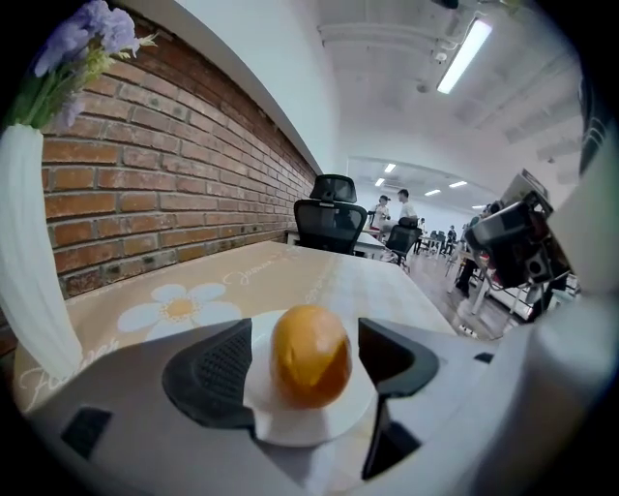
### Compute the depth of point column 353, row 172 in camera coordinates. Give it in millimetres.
5001 millimetres

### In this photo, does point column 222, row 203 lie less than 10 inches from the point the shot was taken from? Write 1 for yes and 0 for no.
0

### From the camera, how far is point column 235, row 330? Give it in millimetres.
67 millimetres

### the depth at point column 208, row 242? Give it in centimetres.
53.0 centimetres

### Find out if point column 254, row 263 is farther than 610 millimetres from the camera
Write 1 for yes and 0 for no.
0

